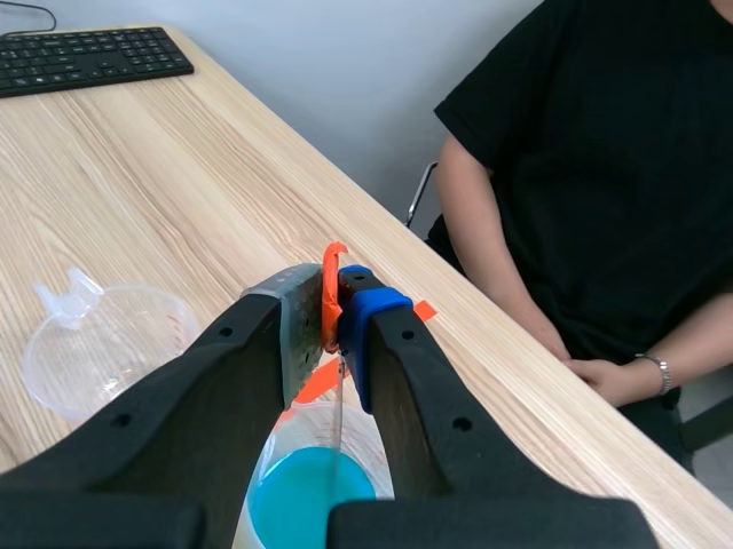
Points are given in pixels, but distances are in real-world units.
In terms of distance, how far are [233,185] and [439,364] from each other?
0.48m

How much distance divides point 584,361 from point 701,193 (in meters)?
0.25

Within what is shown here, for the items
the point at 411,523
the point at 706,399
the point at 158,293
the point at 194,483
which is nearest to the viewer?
the point at 411,523

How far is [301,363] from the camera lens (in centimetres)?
11.6

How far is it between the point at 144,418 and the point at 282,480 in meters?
0.26

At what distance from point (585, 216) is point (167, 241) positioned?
496 millimetres

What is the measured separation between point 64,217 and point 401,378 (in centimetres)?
46.4

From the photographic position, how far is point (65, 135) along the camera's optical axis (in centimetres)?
49.9

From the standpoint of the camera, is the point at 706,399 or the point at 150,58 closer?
the point at 150,58

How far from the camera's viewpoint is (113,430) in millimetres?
60

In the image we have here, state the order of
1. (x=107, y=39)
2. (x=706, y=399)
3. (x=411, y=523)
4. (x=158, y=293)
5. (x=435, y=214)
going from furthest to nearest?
1. (x=706, y=399)
2. (x=435, y=214)
3. (x=107, y=39)
4. (x=158, y=293)
5. (x=411, y=523)

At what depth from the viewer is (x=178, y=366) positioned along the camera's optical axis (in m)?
0.07

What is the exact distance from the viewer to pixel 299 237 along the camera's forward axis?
47.9 centimetres

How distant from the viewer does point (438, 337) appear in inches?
17.01

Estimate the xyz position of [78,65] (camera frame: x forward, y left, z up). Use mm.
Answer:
(570, 381, 267)

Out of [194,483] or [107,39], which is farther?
[107,39]

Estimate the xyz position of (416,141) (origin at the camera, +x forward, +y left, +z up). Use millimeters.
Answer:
(874, -82, 256)

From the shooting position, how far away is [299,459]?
29.8 centimetres

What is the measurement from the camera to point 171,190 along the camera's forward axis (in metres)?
0.48

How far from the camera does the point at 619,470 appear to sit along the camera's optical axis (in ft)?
1.25

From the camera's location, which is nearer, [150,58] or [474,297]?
[474,297]

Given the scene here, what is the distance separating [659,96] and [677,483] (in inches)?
16.01

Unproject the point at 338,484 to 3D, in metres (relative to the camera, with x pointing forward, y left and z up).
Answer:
(0.298, 0.024, -0.142)
